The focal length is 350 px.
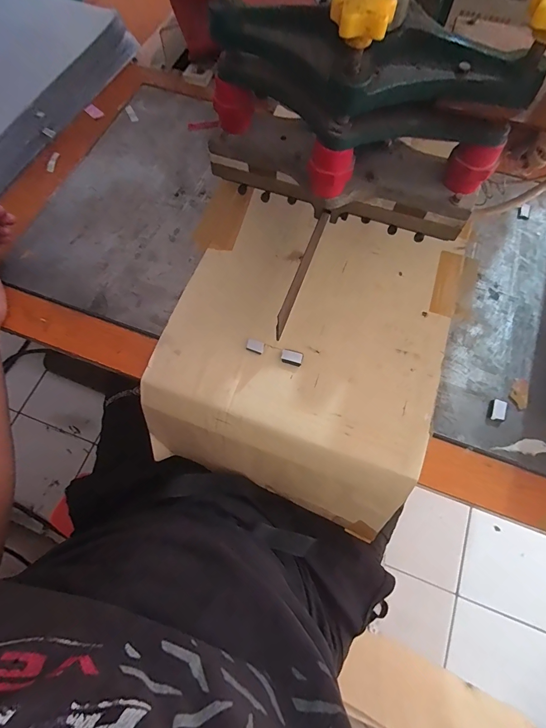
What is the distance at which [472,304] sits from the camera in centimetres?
41.2

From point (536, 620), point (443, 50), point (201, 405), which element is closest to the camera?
point (443, 50)

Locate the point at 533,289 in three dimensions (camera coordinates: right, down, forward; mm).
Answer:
(316, -91, 420)

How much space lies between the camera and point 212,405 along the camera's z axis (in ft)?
1.224

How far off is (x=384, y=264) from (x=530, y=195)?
15.2 centimetres

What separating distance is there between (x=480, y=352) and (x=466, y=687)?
1.054 metres

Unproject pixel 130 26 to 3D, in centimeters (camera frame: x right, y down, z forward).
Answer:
(-29.3, -69.1, 71.0)

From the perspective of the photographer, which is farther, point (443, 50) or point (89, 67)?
point (89, 67)

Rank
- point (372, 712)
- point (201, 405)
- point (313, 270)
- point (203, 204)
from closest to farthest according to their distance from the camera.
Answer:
point (201, 405)
point (313, 270)
point (203, 204)
point (372, 712)

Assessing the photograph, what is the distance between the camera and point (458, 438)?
0.354 metres

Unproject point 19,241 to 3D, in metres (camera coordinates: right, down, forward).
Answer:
(-0.320, -0.155, 0.437)

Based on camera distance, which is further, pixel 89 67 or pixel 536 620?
pixel 536 620

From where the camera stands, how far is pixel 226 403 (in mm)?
370

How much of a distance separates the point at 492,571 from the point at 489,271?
1045 millimetres

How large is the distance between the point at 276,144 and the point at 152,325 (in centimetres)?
23.3

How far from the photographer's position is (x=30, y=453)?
1150 millimetres

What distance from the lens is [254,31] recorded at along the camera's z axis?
0.281m

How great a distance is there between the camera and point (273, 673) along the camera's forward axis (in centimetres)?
26.1

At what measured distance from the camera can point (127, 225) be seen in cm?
45.7

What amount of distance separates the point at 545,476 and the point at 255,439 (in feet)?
0.950

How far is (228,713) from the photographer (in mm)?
208

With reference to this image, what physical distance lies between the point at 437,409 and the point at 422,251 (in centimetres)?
20.6

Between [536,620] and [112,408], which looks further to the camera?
[536,620]
